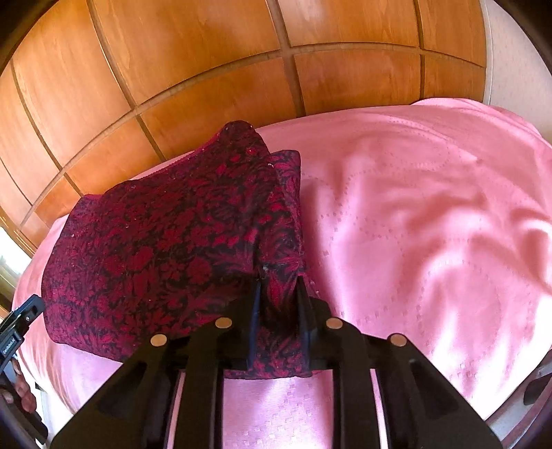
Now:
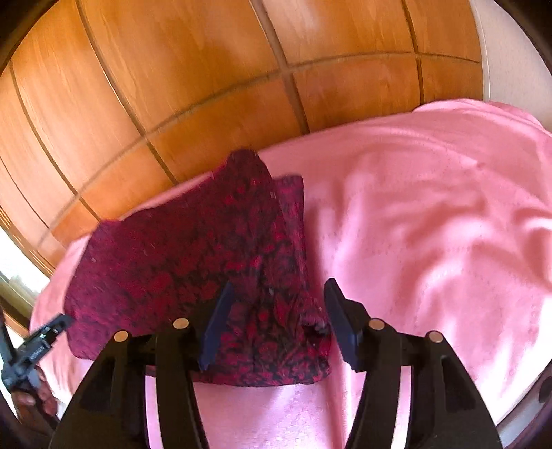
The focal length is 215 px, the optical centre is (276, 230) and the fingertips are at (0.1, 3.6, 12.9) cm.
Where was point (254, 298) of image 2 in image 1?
[247, 279]
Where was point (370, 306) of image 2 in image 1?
[370, 292]
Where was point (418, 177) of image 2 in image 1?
[418, 166]
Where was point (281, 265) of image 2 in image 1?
[278, 239]
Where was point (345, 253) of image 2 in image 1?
[344, 234]
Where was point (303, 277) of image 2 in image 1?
[300, 255]
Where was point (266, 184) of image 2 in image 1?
[263, 155]
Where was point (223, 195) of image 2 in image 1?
[214, 166]
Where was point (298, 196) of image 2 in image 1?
[295, 171]
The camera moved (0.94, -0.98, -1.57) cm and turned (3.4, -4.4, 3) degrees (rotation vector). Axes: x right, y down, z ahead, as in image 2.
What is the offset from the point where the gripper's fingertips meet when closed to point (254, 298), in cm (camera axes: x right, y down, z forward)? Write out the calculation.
Match in image 1: (247, 279)
Lens distortion: small
With the camera's turn undone = (247, 279) rotated by (-3.4, 4.4, -3) degrees = (266, 293)
Disparity in x = 266 - 254 = 12 px
Pixels from centre = 266 - 276 = -10 px
Depth = (focal length * move right - pixels from centre * move ahead) / disparity = (215 * 0.94 - (-10) * (-1.57)) / 12 = (202.1 - 15.7) / 12 = 186.4 / 12 = 15.5 cm
Right of the camera: about -1.7 cm
Down from the camera: about 5.1 cm
Offset = (right, down, depth) - fingertips = (-1.7, 5.1, 15.5) - (0.1, 3.6, 12.9) = (-1.8, 1.5, 2.6) cm
Is that point where the fingertips would close? no
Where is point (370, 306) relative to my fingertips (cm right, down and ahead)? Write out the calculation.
Match in image 1: (370, 292)
Lens distortion: large, but it has little effect on this depth
With the camera's turn undone = (370, 292) rotated by (-3.4, 4.4, -3) degrees = (396, 303)
Disparity in x = 396 - 370 = 26 px
Pixels from centre = 396 - 276 = 120 px
Depth = (focal length * move right - pixels from centre * move ahead) / disparity = (215 * 0.94 - 120 * (-1.57)) / 26 = (202.1 - (-188.4)) / 26 = 390.5 / 26 = 15.0 cm
Right of the camera: about 7.4 cm
Down from the camera: about 6.0 cm
Offset = (right, down, depth) - fingertips = (7.4, 6.0, 15.0) - (0.1, 3.6, 12.9) = (7.3, 2.4, 2.1) cm
Is that point where the fingertips would close? no
